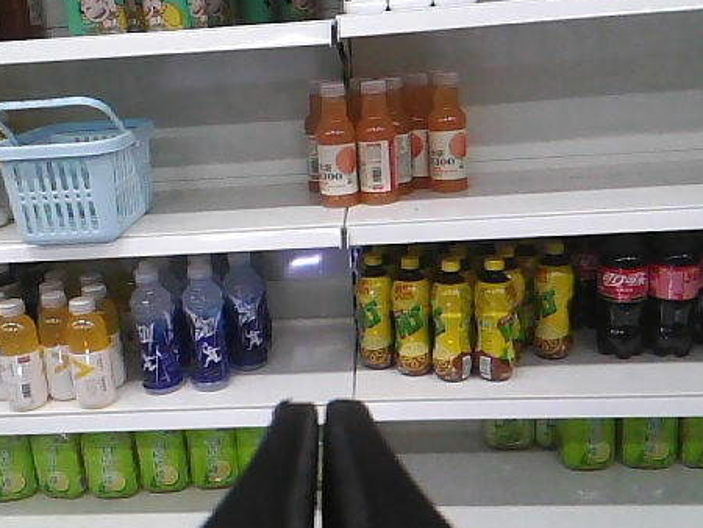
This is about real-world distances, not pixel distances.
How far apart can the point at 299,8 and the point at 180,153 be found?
0.369 meters

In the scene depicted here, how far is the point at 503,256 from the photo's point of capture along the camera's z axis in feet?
4.107

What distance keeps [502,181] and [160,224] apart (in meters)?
0.587

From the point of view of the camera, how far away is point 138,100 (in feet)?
4.787

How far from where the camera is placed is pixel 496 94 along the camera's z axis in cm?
142.9

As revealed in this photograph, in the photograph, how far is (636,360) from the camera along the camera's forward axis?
1.319m

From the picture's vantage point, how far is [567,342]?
52.68 inches

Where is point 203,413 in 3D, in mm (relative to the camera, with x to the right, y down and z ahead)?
(-241, 245, 1252)

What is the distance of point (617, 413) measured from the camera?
1.216 m

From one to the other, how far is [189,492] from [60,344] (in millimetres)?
396

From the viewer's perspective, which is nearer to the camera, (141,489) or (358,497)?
(358,497)

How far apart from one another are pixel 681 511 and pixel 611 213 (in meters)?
0.568

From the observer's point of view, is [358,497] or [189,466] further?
[189,466]

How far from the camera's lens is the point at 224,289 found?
133.0 cm

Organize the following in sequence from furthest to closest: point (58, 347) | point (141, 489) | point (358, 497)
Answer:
point (141, 489) > point (58, 347) > point (358, 497)

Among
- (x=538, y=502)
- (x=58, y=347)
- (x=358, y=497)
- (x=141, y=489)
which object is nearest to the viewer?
(x=358, y=497)

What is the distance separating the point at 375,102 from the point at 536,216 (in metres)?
0.310

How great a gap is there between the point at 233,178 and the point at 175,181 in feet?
0.379

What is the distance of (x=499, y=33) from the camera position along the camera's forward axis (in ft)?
4.565

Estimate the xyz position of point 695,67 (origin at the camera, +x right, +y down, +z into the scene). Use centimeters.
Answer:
(60.3, -34.4, 139.4)

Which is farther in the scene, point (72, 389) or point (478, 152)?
point (478, 152)

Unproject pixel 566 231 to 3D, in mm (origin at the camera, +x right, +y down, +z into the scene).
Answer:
(308, -45, 1128)

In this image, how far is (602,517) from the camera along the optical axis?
52.35 inches
